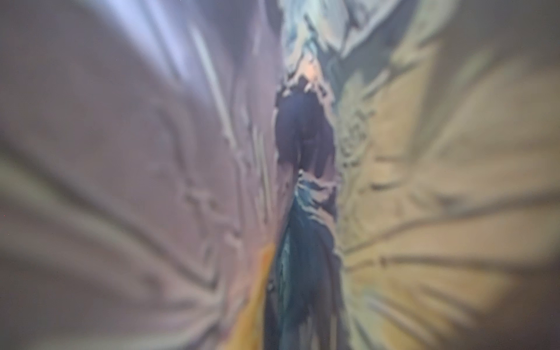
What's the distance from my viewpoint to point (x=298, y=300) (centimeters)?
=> About 7.3 centimeters.
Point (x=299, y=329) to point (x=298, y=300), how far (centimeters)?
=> About 1.4 centimeters.
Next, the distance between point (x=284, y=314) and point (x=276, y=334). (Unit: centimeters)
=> About 0.8 centimeters.
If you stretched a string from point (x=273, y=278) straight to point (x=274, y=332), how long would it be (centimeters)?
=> About 1.5 centimeters.
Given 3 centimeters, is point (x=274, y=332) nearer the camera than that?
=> Nope.
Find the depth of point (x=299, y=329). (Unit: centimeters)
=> About 7.7 centimeters.
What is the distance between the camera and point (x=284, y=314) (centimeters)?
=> About 6.8 centimeters.
